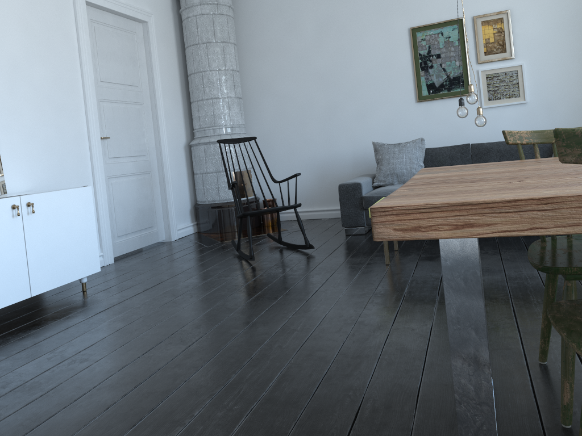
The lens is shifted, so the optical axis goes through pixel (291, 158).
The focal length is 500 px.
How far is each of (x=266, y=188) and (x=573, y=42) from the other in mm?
3631

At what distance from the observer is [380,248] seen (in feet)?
12.8

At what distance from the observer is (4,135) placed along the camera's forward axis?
11.7 feet

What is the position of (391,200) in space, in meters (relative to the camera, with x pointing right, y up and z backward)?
(0.20, -0.08, -0.97)

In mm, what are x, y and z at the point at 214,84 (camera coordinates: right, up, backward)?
(-857, 831, -5608)

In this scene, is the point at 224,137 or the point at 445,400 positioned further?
the point at 224,137

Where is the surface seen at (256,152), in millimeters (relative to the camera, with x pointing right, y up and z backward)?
(-428, 73, -6133)

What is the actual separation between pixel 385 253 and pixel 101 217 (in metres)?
2.51

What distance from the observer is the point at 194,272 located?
3.74 metres

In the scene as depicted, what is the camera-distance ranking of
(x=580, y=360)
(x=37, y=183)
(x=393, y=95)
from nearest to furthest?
(x=580, y=360)
(x=37, y=183)
(x=393, y=95)

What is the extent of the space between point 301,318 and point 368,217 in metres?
2.17

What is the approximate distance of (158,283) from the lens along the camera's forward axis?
3513mm

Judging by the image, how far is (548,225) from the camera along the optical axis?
0.80 metres

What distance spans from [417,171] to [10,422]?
12.6ft

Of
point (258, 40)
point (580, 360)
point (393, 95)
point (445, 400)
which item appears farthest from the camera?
point (258, 40)

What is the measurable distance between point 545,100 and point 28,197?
469cm

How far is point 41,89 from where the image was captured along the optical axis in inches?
155

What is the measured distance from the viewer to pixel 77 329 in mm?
2677

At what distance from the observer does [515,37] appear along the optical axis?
510 cm

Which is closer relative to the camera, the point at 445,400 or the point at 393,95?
the point at 445,400

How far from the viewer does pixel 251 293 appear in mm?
3019

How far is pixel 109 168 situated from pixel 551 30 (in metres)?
4.51

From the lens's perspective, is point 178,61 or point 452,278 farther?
point 178,61
